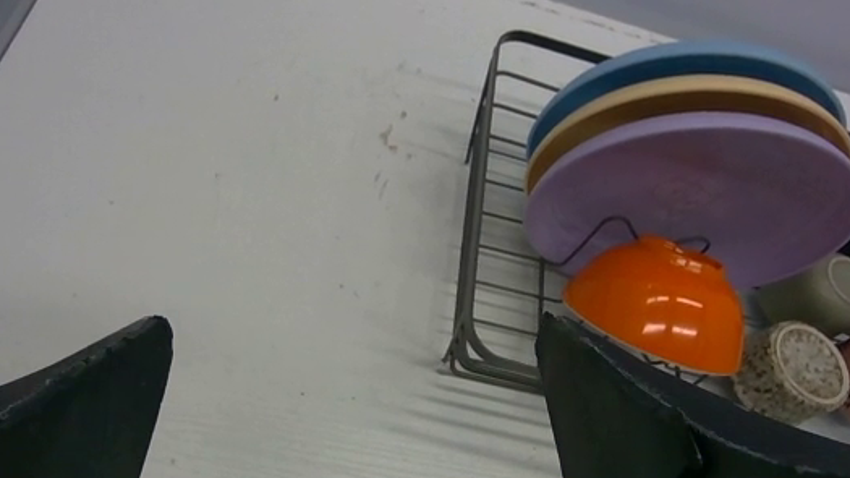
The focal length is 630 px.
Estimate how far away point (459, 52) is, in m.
0.581
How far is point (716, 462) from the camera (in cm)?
7.8
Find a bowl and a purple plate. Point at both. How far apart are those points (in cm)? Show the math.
Bowl: pixel (656, 305), depth ≈ 38.0 cm
Purple plate: pixel (697, 200), depth ≈ 40.5 cm
Difference in the image plane ≈ 7.6 cm
Depth difference = 40.5 - 38.0 = 2.5 cm
Straight-line distance = sqrt(difference in the image plane^2 + depth difference^2) = sqrt(7.6^2 + 2.5^2) = 8.0 cm
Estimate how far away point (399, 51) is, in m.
0.565
